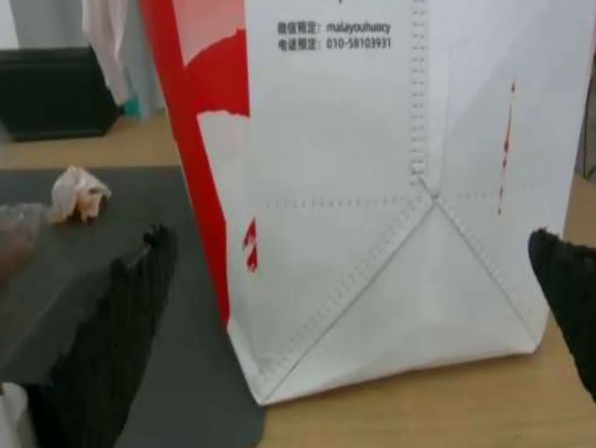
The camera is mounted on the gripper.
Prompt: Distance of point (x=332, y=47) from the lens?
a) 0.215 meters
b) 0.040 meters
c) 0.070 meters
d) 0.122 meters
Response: a) 0.215 meters

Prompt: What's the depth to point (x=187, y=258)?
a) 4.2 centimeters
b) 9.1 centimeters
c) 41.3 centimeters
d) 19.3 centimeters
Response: c) 41.3 centimeters

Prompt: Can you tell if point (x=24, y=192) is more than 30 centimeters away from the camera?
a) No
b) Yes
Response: b) Yes

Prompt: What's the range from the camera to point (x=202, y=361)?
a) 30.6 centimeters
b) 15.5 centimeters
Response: a) 30.6 centimeters

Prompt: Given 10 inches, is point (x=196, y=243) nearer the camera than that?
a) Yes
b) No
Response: b) No

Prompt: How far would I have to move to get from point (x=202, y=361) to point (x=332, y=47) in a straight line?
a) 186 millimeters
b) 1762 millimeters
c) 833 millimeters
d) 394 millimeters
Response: a) 186 millimeters

